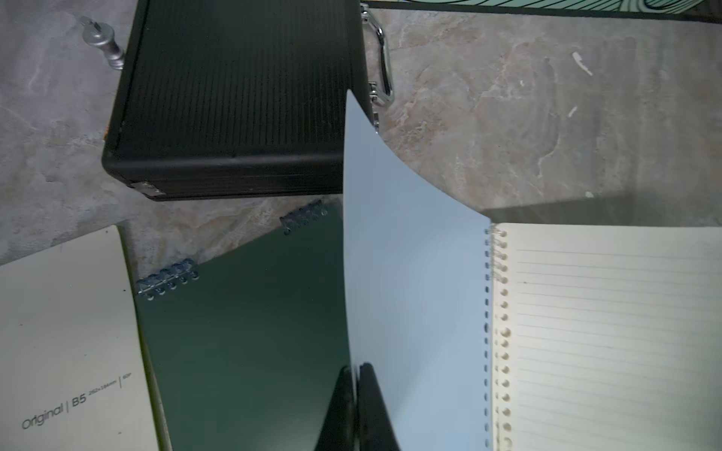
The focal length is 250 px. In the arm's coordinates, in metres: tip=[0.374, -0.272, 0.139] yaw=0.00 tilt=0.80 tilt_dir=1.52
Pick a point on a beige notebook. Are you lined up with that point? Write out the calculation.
Beige notebook: at (66, 313)
Spot straight below the gripper: (349, 343)
Error right in the picture ~ -0.236 m
Error up in the picture ~ 0.023 m
Picture right, in the arm's axes = (cos(yaw), sin(yaw)) = (cos(0.00), sin(0.00)) = (1.000, 0.000)
Picture up, in the arm's axes = (-sin(yaw), cos(yaw)) = (0.000, 1.000)
Move = error right * picture right + error up * picture up = -0.236 * (1.000, 0.000) + 0.023 * (0.000, 1.000) = (-0.236, 0.023) m
New position = tip + move = (0.374, -0.272) + (-0.236, 0.023) = (0.138, -0.249) m
Length of the move = sqrt((-0.236)**2 + 0.023**2) = 0.237 m
Lined up (within 0.02 m)? 0.237 >= 0.02, so no
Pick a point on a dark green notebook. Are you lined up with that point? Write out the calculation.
Dark green notebook: at (241, 332)
Spot straight below the gripper: (349, 343)
Error right in the picture ~ -0.091 m
Error up in the picture ~ 0.009 m
Picture right, in the arm's axes = (cos(yaw), sin(yaw)) = (cos(0.00), sin(0.00)) = (1.000, 0.000)
Picture up, in the arm's axes = (-sin(yaw), cos(yaw)) = (0.000, 1.000)
Move = error right * picture right + error up * picture up = -0.091 * (1.000, 0.000) + 0.009 * (0.000, 1.000) = (-0.091, 0.009) m
New position = tip + move = (0.374, -0.272) + (-0.091, 0.009) = (0.283, -0.263) m
Length of the move = sqrt((-0.091)**2 + 0.009**2) = 0.091 m
Lined up (within 0.02 m)? 0.091 >= 0.02, so no
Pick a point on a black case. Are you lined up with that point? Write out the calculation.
Black case: at (234, 97)
Spot straight below the gripper: (349, 343)
Error right in the picture ~ -0.097 m
Error up in the picture ~ 0.177 m
Picture right, in the arm's axes = (cos(yaw), sin(yaw)) = (cos(0.00), sin(0.00)) = (1.000, 0.000)
Picture up, in the arm's axes = (-sin(yaw), cos(yaw)) = (0.000, 1.000)
Move = error right * picture right + error up * picture up = -0.097 * (1.000, 0.000) + 0.177 * (0.000, 1.000) = (-0.097, 0.177) m
New position = tip + move = (0.374, -0.272) + (-0.097, 0.177) = (0.277, -0.095) m
Length of the move = sqrt((-0.097)**2 + 0.177**2) = 0.202 m
Lined up (within 0.02 m)? 0.202 >= 0.02, so no
